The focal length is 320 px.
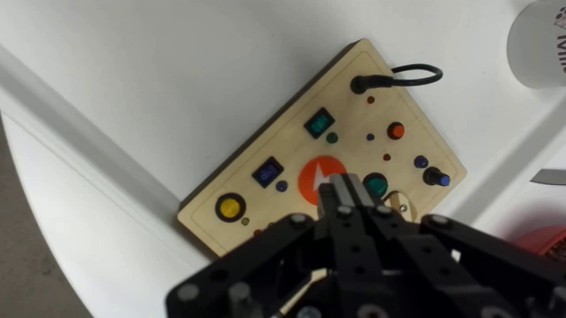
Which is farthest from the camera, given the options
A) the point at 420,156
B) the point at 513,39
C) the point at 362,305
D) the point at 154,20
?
the point at 513,39

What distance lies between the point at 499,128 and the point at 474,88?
49 millimetres

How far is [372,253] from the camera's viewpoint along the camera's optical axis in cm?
9.7

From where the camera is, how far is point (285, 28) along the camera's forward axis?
0.841 ft

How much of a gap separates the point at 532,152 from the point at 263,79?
0.256 m

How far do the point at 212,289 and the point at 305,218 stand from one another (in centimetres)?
4.6

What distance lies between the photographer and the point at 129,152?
0.250m

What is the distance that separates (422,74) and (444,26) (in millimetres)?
44

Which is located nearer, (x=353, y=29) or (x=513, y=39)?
(x=353, y=29)

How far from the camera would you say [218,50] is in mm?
250

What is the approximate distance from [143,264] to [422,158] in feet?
0.801

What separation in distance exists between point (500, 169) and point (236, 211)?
0.254 meters

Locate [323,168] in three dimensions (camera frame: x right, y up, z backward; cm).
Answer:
(3.1, -0.7, -24.8)

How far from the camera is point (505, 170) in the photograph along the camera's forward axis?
307 millimetres

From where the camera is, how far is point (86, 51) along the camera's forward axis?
0.766 feet

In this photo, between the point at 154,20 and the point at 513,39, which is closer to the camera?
the point at 154,20

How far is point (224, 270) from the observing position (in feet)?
0.304

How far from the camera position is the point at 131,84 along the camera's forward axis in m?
0.242

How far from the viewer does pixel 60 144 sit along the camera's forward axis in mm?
221

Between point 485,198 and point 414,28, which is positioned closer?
point 414,28

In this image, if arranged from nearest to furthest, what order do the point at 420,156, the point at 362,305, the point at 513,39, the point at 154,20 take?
the point at 362,305 → the point at 154,20 → the point at 420,156 → the point at 513,39

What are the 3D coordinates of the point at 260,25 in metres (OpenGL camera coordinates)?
(-0.017, 0.105, -0.252)

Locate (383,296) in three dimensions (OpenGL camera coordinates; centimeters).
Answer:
(2.4, -3.2, -7.6)
